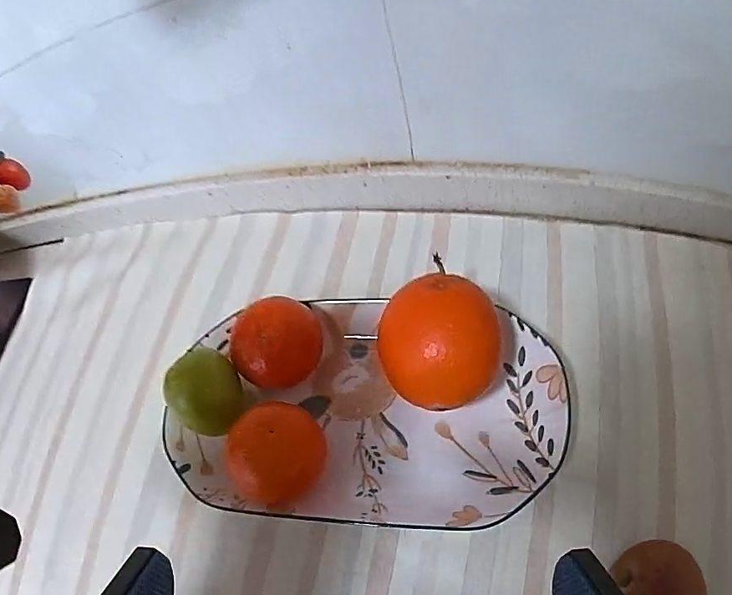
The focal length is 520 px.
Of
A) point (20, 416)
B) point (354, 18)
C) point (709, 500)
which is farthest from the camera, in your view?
point (20, 416)

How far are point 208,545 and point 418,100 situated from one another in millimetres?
359

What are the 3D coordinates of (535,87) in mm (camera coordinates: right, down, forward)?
(120, -159, 345)

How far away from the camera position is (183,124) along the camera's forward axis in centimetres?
42.9

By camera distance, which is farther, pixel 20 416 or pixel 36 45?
pixel 20 416

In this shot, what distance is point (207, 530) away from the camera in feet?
1.060

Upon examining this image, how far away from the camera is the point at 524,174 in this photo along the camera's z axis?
40.6 centimetres

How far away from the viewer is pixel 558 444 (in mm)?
289

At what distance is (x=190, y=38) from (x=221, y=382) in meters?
0.265

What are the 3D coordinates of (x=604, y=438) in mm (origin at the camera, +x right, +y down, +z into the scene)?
(160, 87, 310)

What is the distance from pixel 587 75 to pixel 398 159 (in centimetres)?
17.4

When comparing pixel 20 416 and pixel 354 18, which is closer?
pixel 354 18

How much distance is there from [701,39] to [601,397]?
0.875 feet

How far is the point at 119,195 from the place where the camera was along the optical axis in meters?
0.510

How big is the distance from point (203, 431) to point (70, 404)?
181 millimetres

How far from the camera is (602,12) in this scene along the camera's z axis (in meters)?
0.279

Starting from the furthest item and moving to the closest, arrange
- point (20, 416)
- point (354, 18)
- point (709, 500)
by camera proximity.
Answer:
point (20, 416) > point (354, 18) > point (709, 500)

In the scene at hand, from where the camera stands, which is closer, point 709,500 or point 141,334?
point 709,500

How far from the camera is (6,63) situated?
0.361 meters

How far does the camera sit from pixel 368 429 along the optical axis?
0.339 meters

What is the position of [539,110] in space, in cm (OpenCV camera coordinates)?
(12.8, -14.7, 36.1)

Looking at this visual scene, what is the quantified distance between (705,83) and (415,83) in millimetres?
214

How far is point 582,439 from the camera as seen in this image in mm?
313
